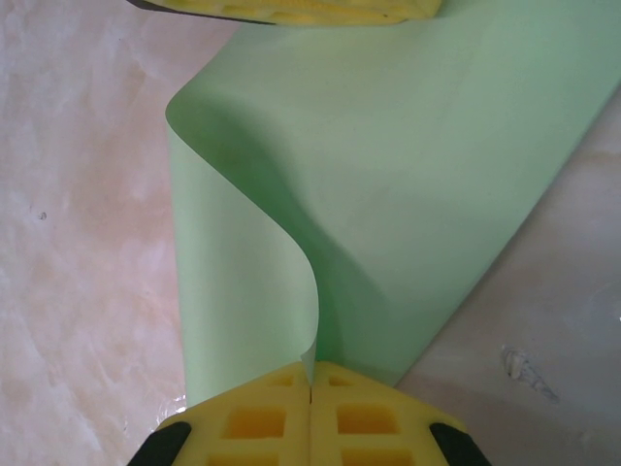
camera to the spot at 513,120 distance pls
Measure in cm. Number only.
7.7
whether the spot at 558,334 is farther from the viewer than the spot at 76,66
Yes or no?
no
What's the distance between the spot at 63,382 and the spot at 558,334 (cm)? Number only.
16.3
